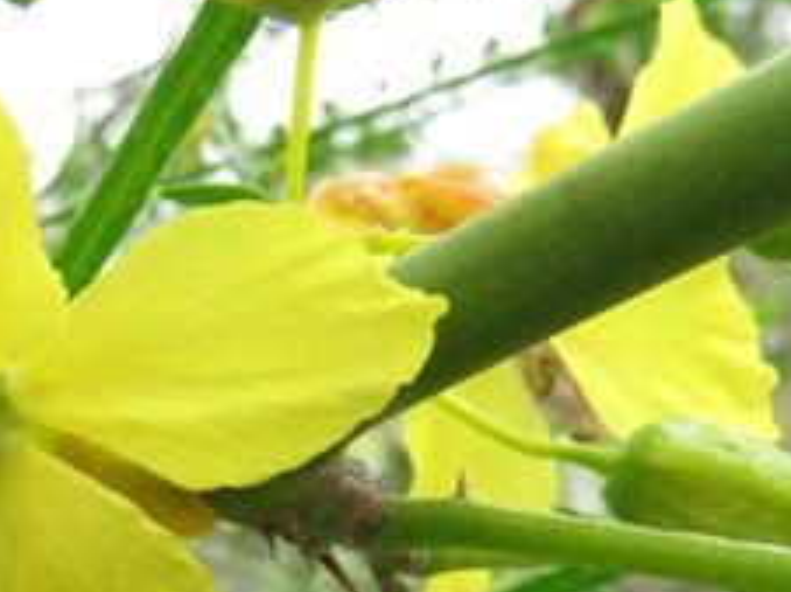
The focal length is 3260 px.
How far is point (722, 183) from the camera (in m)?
0.085
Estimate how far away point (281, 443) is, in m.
0.093
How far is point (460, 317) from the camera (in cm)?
9.0
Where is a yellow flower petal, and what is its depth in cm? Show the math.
Pixel: (229, 348)
Opposite edges: (15, 390), (442, 303)
Size in pixels = sqrt((442 - 15)^2 + (390 - 303)^2) = 436 px
True size: about 1.3 cm
Depth = focal length * true size / size in pixels = 3260 * 1.3 / 436 = 9.7 cm
